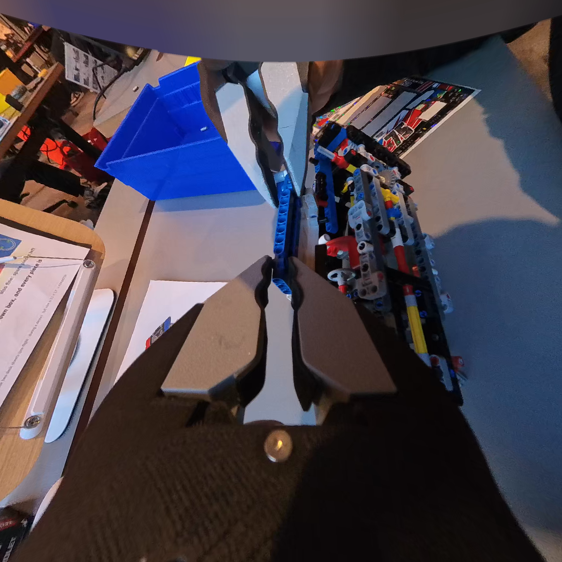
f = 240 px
[INFO] distance camera to the long blue perforated lego beam seen at (282, 225): 0.153 meters
[INFO] pixel (434, 341) range from camera: 0.157 meters
[INFO] pixel (362, 150) depth (from camera): 0.201 meters
[INFO] pixel (486, 54) camera distance: 0.303 meters
[INFO] nearer the camera, pixel (261, 497) or pixel (489, 305): Pixel (261, 497)
[INFO] nearer the camera, pixel (4, 167) or pixel (43, 451): Pixel (43, 451)
